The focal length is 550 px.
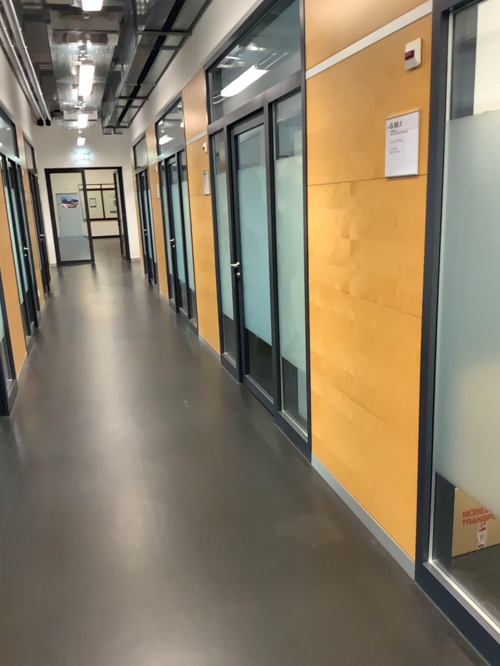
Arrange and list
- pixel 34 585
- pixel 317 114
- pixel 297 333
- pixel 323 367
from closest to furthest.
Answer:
pixel 34 585 → pixel 317 114 → pixel 323 367 → pixel 297 333

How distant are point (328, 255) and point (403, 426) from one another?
3.09 feet

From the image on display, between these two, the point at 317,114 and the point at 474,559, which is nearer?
the point at 474,559

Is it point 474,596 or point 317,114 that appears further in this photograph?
point 317,114

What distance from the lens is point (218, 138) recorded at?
4.78 metres

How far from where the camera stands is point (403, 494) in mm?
2205

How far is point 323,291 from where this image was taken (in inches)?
110

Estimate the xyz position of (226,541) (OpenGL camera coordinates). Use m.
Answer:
(-0.10, -0.98, -2.51)

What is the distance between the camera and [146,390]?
14.8 feet

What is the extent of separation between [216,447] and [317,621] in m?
1.55

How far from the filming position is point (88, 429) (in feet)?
12.4

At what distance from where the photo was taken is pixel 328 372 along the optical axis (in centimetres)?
285

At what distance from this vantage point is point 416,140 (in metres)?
1.91

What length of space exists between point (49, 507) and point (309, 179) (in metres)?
2.10

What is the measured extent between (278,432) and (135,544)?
1.34m

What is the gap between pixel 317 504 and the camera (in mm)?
2785

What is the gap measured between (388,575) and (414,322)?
1052 mm

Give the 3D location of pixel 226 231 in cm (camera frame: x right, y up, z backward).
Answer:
(-20, 83, -484)

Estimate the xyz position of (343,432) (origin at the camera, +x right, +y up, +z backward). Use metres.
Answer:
(0.47, -0.53, -2.75)

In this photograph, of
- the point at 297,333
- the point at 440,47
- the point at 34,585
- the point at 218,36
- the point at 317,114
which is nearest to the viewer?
the point at 440,47

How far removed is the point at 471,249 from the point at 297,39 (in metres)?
1.84

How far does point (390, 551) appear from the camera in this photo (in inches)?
93.0

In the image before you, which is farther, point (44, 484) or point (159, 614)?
point (44, 484)
